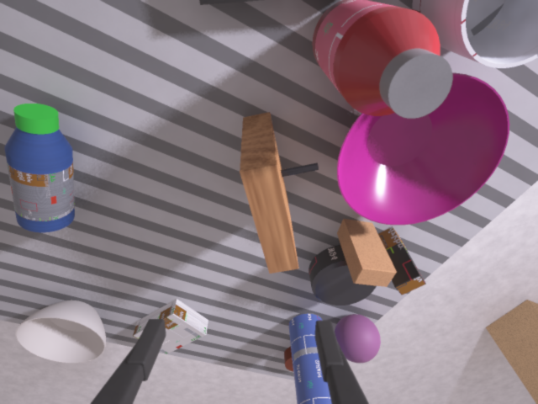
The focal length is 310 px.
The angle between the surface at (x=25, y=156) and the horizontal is 27°.
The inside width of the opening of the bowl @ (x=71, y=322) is 4.2 inches.
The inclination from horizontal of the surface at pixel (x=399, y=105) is 0°.
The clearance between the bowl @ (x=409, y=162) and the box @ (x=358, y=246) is 1.5 inches.
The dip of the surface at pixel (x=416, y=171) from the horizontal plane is 43°.
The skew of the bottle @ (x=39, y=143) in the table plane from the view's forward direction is 22°.
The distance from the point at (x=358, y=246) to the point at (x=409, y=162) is 4.1 inches.
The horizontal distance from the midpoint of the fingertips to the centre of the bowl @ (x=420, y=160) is 6.0 inches.
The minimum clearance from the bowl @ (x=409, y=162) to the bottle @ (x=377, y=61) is 0.2 inches.
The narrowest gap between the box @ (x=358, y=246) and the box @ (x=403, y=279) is 0.3 inches.
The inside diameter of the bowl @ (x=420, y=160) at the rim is 5.6 inches.
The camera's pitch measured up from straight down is 36°.
